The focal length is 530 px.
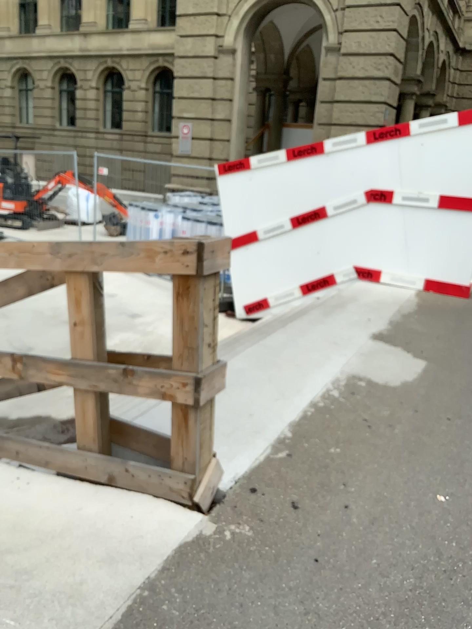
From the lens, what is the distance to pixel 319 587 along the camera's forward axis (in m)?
1.84

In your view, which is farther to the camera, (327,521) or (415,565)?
(327,521)

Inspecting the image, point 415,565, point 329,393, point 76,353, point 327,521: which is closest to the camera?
point 415,565

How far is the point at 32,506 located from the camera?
2219 mm

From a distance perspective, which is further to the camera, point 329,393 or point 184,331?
point 329,393

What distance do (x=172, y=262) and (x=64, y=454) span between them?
1.13 metres

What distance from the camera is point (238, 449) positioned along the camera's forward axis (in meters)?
2.62

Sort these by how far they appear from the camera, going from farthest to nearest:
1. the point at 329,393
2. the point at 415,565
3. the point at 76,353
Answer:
the point at 329,393 → the point at 76,353 → the point at 415,565

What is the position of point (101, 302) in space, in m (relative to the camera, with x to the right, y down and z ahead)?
(-0.59, -0.04, 2.29)

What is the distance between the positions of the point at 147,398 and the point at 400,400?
5.85ft

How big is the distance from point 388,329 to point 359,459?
2202 mm

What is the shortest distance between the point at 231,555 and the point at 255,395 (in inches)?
52.5

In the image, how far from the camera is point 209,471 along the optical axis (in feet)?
7.30

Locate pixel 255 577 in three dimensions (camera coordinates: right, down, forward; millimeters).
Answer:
(65, 926, 1852)

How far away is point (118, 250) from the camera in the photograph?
2031 millimetres

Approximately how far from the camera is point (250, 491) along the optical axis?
7.59 feet

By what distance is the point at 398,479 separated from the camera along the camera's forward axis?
2.50m

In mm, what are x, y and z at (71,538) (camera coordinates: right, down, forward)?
(-623, 848, 1993)

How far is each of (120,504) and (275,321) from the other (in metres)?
2.63

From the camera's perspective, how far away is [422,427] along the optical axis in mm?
3002

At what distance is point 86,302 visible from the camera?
7.36 feet

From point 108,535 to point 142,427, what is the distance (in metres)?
0.55
